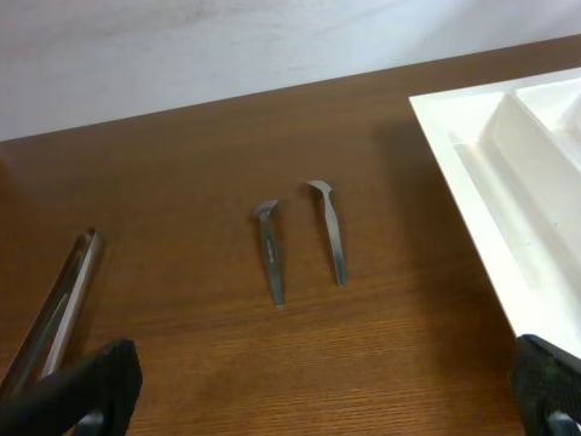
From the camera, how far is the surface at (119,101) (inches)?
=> 24.6 in
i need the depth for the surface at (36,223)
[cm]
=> 45.8 cm
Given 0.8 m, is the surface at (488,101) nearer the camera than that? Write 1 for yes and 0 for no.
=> 1
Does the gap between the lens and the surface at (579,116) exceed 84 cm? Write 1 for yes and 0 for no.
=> 0
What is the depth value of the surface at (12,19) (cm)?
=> 56.2 cm
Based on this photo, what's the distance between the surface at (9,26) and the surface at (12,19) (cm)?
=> 1.1 cm
